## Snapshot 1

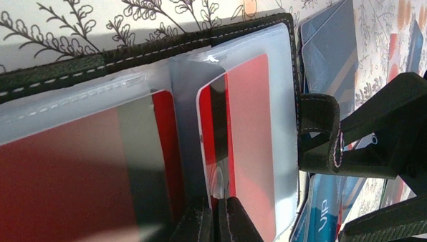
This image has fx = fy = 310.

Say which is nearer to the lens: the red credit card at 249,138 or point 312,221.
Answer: The red credit card at 249,138
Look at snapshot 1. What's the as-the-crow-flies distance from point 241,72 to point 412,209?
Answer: 86 mm
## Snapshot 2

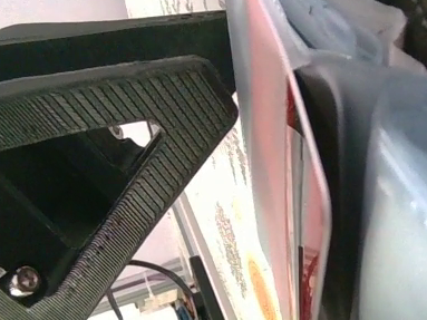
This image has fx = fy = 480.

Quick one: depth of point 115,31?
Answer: 132 mm
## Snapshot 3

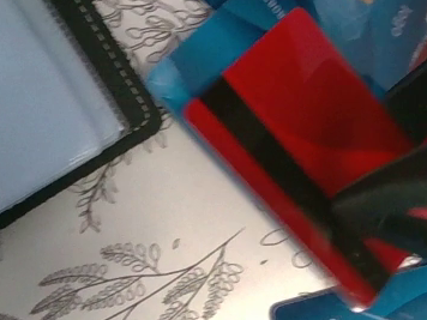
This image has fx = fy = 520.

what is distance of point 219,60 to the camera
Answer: 159 mm
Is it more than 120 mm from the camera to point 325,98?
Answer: Yes
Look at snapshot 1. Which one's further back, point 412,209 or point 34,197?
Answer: Point 412,209
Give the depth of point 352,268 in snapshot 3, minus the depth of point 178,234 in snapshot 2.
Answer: -436 mm
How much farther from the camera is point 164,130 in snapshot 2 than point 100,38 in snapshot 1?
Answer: 27 mm
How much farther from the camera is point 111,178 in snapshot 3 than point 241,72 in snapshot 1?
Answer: 43 mm
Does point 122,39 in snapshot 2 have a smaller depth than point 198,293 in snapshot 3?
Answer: Yes
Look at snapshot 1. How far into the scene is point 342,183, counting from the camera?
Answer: 230 mm
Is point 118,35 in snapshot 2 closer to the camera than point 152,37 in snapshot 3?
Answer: Yes
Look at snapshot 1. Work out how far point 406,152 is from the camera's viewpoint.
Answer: 181 mm
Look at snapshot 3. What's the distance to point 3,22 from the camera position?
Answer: 140 mm
